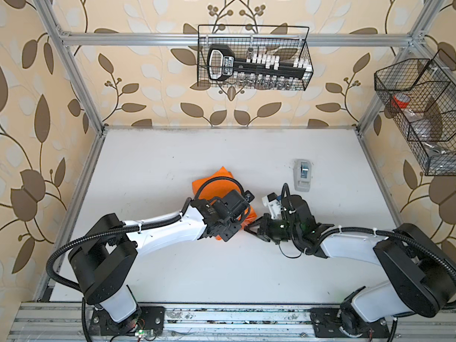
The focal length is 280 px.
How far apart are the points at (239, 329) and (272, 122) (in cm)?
81.7
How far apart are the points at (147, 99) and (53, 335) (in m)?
0.841
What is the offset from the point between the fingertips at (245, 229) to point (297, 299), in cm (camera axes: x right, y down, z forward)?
14.1, 18.1, -8.1
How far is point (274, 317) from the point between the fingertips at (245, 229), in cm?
25.1
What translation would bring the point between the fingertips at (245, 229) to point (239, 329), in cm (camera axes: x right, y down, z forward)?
-3.3, 23.6, -13.5
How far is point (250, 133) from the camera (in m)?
1.231
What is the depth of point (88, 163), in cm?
116.8
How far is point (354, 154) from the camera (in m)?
1.145
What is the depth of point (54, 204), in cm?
94.4
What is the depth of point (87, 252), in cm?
46.8
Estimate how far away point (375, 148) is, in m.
1.203
